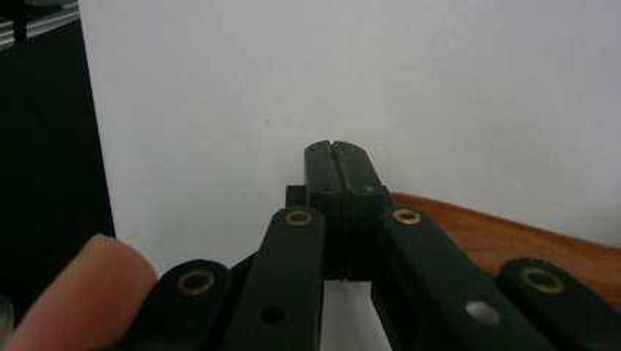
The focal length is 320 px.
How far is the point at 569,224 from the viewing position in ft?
0.38

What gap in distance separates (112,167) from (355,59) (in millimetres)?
112

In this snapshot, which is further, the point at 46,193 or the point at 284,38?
the point at 46,193

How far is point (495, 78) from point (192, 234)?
0.458 feet

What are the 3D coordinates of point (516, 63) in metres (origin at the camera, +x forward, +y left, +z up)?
(0.137, -0.089, 0.049)

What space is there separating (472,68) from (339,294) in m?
0.11

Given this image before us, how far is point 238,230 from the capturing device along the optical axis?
0.391ft

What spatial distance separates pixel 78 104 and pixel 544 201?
0.31m

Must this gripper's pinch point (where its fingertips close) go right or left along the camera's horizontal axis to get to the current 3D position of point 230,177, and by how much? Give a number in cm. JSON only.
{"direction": "left", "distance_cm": 4.0}

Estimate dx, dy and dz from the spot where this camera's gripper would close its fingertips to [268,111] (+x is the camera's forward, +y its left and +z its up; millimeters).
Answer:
(21, 26, 33)

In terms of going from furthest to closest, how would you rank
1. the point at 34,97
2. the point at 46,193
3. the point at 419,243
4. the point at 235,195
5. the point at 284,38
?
the point at 34,97 > the point at 46,193 > the point at 284,38 > the point at 235,195 > the point at 419,243

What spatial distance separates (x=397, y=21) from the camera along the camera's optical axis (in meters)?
0.15

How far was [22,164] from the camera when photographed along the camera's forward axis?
23.8 centimetres

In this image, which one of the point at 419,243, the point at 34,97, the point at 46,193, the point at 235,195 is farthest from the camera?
the point at 34,97

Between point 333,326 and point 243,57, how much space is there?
11.6cm

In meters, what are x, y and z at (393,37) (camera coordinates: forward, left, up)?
(0.143, -0.038, 0.062)

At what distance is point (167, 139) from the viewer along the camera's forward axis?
13.2 centimetres

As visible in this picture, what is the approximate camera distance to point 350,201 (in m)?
0.08

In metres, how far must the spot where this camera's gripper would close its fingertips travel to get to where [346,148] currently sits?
0.02

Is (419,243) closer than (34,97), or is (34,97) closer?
(419,243)

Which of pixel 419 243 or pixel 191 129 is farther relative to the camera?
pixel 191 129

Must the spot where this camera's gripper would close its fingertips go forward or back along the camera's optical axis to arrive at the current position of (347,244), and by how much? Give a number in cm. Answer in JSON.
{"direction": "back", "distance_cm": 2.8}

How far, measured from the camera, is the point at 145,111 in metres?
0.14

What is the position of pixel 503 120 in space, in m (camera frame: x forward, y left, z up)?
(0.129, -0.079, 0.022)

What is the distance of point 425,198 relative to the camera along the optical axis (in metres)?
0.12

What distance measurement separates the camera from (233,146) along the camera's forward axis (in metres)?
0.13

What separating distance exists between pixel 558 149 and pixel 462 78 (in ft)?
0.15
